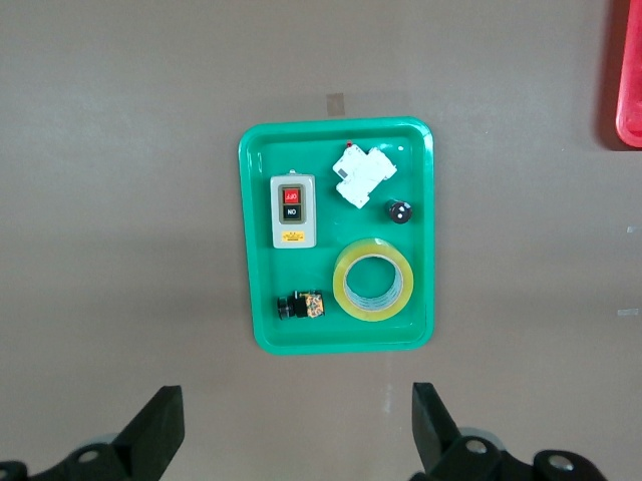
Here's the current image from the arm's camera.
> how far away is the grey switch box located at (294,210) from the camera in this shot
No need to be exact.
20 in
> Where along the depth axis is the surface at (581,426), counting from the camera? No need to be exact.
24 in
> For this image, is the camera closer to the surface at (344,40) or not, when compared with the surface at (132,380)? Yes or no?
yes
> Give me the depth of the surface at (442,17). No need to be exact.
20 in
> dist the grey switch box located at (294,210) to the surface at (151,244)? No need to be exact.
9 in
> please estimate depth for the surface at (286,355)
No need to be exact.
23 in
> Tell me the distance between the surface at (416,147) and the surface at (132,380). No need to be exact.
22 in
